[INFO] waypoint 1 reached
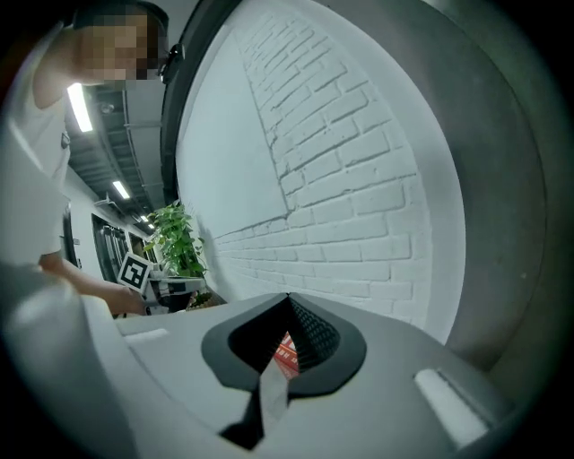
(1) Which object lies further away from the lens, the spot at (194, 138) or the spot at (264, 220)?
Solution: The spot at (194, 138) is deeper.
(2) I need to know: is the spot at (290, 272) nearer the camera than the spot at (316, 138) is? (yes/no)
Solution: no
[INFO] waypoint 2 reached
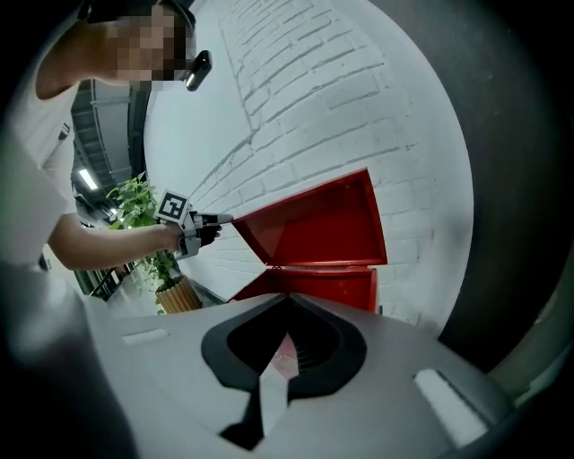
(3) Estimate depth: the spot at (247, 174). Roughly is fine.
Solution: Its depth is about 42 cm.
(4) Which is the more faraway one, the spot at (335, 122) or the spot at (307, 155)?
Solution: The farther one is the spot at (307, 155).
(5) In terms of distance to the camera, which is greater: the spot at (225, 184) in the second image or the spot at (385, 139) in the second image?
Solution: The spot at (225, 184) in the second image, by depth.
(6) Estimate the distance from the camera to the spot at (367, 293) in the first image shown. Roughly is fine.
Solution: Looks like 34 cm.
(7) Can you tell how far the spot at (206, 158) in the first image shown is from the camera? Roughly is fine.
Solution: Around 90 cm.
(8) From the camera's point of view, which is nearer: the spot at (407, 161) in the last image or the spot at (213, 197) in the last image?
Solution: The spot at (407, 161) in the last image is closest.
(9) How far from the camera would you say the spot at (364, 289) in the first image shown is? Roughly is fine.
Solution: Somewhere near 34 cm.
